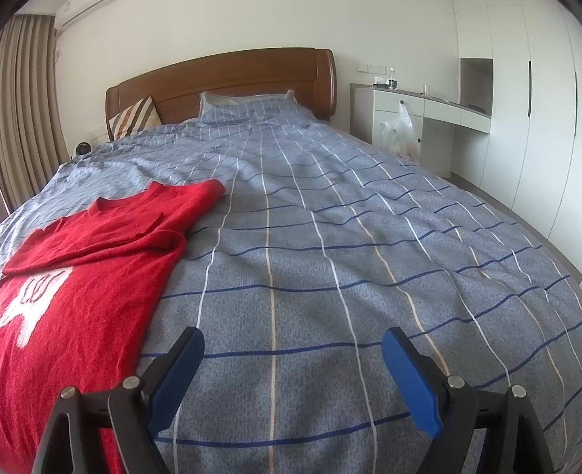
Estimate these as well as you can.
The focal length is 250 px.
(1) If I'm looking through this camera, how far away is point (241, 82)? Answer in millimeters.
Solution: 1523
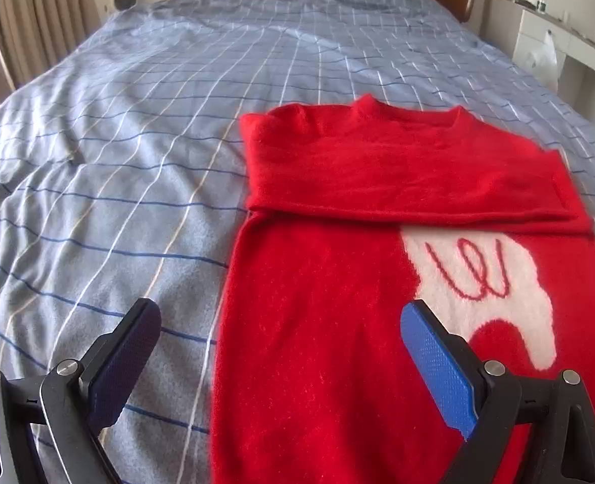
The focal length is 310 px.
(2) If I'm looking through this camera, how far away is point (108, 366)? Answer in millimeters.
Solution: 72
